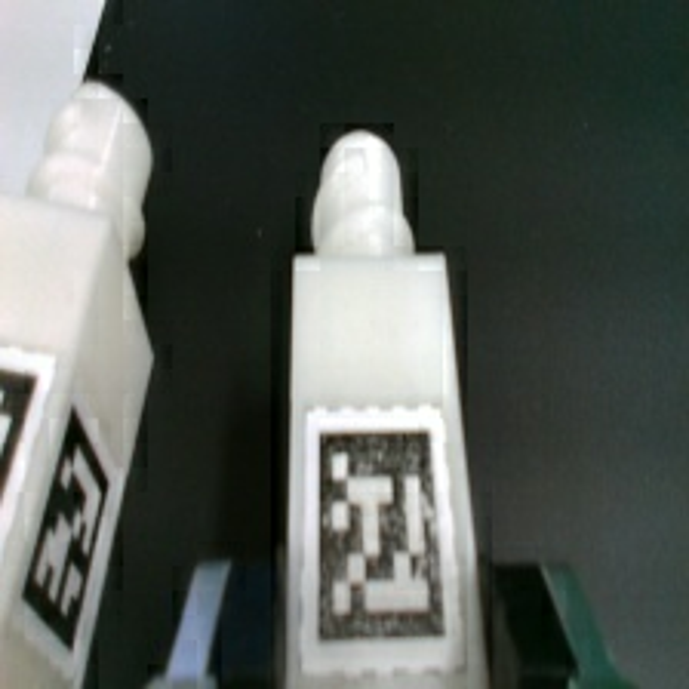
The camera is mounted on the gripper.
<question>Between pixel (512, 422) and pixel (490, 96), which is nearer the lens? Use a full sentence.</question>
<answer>When pixel (490, 96) and pixel (512, 422) are compared by distance to the camera, the closer is pixel (512, 422).</answer>
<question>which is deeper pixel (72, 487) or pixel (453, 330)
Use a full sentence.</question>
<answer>Between pixel (453, 330) and pixel (72, 487), the one that lies farther from the camera is pixel (453, 330).</answer>
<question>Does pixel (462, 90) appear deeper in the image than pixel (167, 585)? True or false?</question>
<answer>true</answer>
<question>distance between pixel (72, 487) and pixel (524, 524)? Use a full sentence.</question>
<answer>A string stretched from pixel (72, 487) to pixel (524, 524) would measure 94 mm.</answer>
